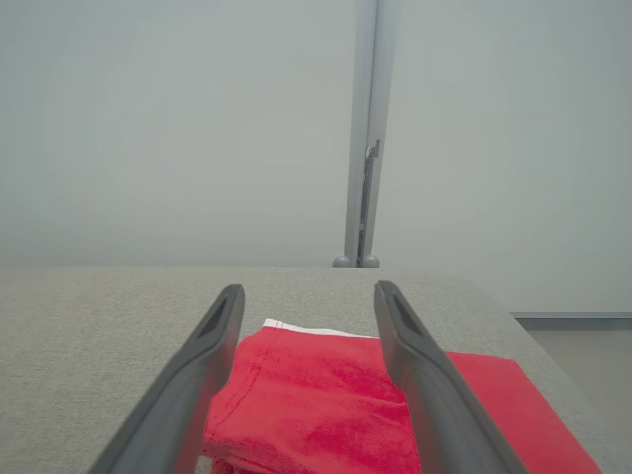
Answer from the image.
[request] Using depth, how far is the point at column 416, row 234 from the point at column 524, row 36?
[reply] approx 0.415 m
[request] Along the viewing direction, how far away is the point at column 27, row 411?
[reply] Approximately 0.225 m.
[request] please estimate depth for the point at column 308, row 180
[reply] Its depth is about 0.709 m.
